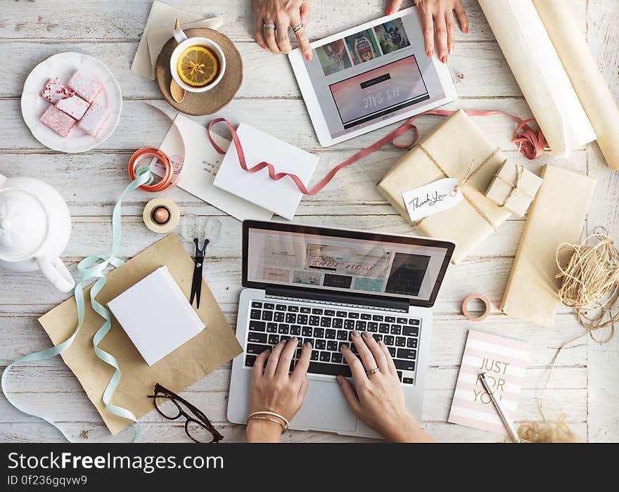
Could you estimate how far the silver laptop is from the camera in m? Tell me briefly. 1.33 meters or so.
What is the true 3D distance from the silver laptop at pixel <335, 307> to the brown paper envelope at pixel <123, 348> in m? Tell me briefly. 0.36 meters or so.
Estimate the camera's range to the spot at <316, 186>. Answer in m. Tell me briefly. Its depth is about 1.35 meters.
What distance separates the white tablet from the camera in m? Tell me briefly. It's 1.35 meters away.
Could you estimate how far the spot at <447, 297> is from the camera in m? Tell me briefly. About 1.37 meters.
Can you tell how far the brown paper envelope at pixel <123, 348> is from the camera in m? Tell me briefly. 1.34 meters from the camera.
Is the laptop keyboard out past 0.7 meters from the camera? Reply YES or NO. YES
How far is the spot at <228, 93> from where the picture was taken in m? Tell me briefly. Roughly 1.34 meters from the viewpoint.
